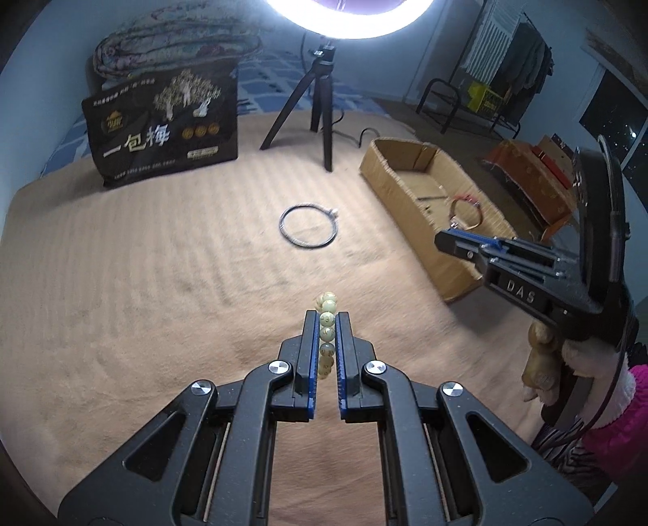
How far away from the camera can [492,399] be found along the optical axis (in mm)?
216

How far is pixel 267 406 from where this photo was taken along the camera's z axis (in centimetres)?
6.0

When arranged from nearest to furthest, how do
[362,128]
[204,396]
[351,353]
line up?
[204,396] < [351,353] < [362,128]

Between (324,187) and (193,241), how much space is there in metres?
0.198

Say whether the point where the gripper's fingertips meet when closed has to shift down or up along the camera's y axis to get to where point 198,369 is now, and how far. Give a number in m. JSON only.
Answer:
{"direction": "down", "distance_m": 0.066}

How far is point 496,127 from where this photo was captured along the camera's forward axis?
2.305 metres

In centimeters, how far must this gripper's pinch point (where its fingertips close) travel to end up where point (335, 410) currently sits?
11.9

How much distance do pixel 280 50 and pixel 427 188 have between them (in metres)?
1.343

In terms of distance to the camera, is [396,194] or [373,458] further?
[396,194]

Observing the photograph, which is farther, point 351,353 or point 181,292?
point 181,292

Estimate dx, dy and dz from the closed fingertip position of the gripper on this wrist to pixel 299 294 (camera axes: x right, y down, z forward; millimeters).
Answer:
(-25, 5, 120)

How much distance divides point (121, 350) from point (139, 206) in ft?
0.634

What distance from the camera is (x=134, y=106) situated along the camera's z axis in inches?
8.59

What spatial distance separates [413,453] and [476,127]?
291.8 cm

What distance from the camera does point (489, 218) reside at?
34.7cm

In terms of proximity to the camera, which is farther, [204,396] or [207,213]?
[207,213]

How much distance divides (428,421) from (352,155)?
0.441 metres

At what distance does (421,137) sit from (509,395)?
1.566m

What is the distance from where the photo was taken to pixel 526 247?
0.157 metres

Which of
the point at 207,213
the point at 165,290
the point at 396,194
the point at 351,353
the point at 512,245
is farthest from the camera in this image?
the point at 396,194

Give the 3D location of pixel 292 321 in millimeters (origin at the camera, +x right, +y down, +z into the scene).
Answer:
(-31, 63, 232)

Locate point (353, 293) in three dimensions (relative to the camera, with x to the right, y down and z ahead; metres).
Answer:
(0.031, 0.040, 0.264)

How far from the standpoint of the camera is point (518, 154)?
1153 mm

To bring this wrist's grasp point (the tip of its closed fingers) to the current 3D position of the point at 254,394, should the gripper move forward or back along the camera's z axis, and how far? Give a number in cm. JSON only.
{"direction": "back", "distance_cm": 6.8}

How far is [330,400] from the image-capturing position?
0.637 feet

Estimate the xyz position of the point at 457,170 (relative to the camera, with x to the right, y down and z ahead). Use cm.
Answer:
(23.8, -15.2, 38.5)

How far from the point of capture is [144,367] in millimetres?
167
